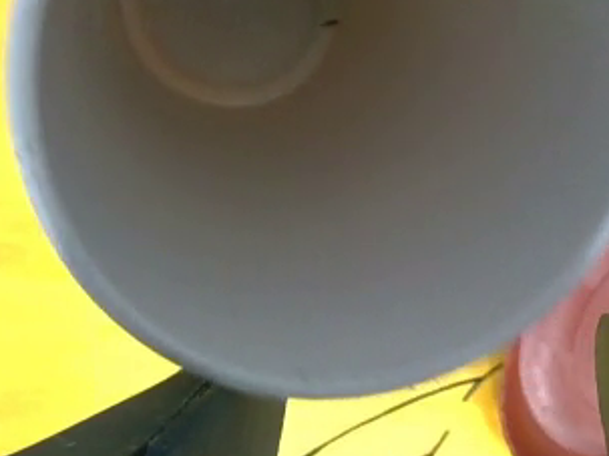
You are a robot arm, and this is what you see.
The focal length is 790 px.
Where in the image do you see the white paper cup, and how far from the camera (in metres)? -> column 334, row 49, 0.223 m
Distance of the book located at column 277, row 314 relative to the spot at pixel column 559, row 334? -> not in the image
